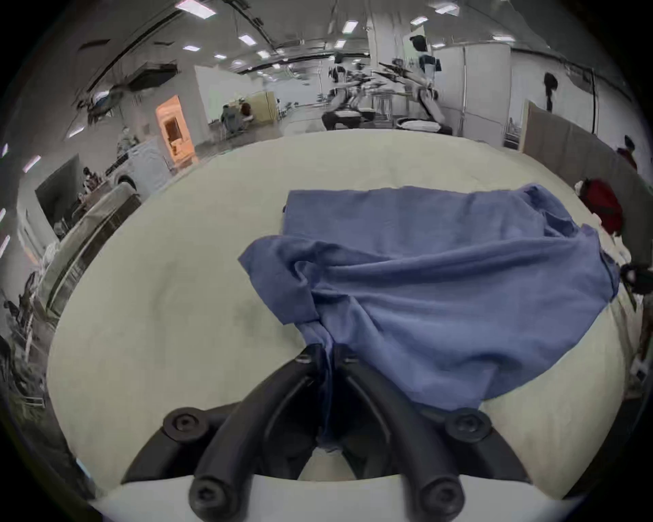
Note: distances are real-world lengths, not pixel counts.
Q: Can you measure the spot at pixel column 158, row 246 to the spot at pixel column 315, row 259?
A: 0.325 meters
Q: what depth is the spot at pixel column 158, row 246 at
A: 0.272 meters
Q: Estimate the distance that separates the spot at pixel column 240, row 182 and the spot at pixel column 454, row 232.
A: 0.445 meters
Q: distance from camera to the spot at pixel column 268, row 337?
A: 0.148 meters
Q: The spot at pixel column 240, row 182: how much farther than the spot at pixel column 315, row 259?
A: 0.249 meters
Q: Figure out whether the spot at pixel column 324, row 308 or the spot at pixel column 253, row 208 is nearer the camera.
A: the spot at pixel column 324, row 308
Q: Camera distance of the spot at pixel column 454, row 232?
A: 0.196 meters
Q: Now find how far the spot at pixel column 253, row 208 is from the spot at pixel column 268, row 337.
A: 0.230 meters
